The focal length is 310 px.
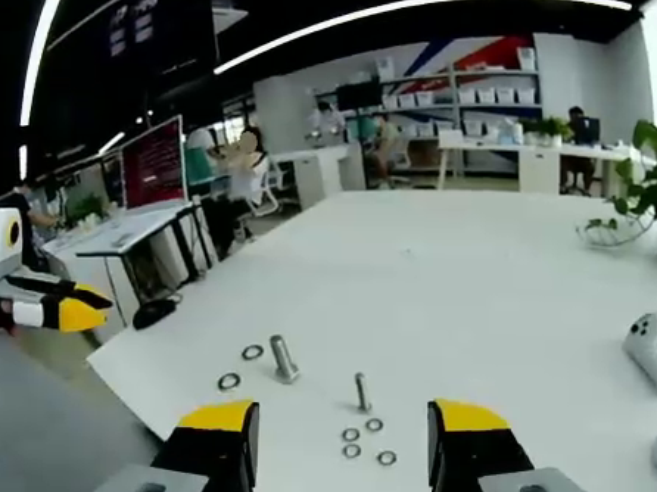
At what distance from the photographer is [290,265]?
2.414ft

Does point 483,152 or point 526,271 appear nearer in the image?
point 526,271

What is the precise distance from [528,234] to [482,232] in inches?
4.85

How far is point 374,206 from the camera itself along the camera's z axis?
3.561 ft

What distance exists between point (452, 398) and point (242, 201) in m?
2.792

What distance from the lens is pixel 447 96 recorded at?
4621mm

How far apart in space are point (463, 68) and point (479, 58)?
0.368 metres

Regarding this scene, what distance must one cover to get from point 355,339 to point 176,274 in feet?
6.811

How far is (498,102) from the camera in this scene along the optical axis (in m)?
4.103

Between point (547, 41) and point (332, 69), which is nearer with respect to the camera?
point (547, 41)

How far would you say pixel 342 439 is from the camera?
284mm

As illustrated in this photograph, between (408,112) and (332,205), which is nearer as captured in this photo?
(332,205)

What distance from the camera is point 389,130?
4.350 m

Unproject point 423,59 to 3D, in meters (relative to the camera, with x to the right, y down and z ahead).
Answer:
(1.675, -3.366, 4.685)

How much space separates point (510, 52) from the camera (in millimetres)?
3792

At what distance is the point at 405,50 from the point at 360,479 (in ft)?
19.914

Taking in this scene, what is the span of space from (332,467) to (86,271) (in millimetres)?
2110

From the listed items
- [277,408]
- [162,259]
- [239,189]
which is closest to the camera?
[277,408]

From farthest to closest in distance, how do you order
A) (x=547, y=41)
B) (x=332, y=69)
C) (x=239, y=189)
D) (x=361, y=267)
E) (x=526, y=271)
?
(x=332, y=69) > (x=547, y=41) > (x=239, y=189) > (x=361, y=267) > (x=526, y=271)

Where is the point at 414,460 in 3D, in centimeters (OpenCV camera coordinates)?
(8.4, 20.7, 24.3)

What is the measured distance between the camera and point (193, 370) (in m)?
0.425

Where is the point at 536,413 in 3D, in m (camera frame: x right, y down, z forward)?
(0.229, 0.179, 0.248)

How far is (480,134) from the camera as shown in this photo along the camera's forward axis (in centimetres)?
445.9
